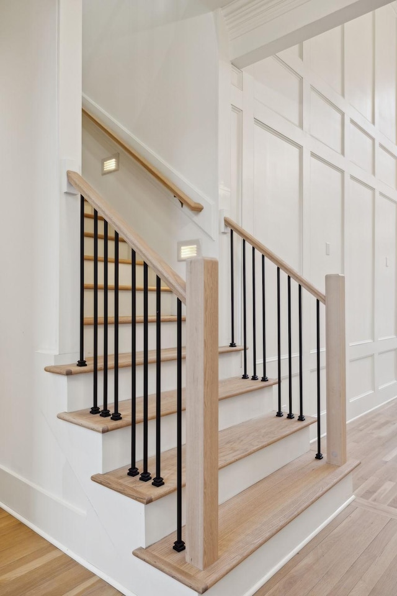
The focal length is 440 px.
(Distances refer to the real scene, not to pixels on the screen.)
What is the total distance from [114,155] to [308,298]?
72.3 inches

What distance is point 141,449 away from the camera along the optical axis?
184 centimetres

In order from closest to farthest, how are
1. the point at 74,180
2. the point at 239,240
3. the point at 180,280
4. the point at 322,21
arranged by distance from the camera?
the point at 180,280 → the point at 74,180 → the point at 322,21 → the point at 239,240

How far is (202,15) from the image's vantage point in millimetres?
2742

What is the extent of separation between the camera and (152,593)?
150 cm

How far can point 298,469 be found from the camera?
7.37ft

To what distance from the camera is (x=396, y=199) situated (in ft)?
16.5

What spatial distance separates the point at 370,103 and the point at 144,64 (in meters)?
2.56

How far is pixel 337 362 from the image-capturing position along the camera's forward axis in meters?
2.29

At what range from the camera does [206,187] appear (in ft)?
9.04

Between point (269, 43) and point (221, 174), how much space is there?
79 centimetres

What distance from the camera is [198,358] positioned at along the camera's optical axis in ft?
4.63

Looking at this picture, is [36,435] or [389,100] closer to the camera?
[36,435]

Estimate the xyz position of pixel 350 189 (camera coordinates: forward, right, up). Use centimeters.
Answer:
(409, 141, 100)

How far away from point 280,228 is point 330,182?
3.04 ft

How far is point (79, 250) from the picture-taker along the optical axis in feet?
6.68

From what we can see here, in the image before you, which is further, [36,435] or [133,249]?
[36,435]

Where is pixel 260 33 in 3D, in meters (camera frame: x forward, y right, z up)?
(2.60, 0.36, 1.55)

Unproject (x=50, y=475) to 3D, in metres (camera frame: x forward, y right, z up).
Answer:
(1.98, -0.66, -0.79)

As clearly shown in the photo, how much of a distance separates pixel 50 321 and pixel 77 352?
19 centimetres

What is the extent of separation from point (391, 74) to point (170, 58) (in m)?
3.21

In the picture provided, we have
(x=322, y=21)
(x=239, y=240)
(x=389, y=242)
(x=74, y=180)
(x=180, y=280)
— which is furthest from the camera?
(x=389, y=242)
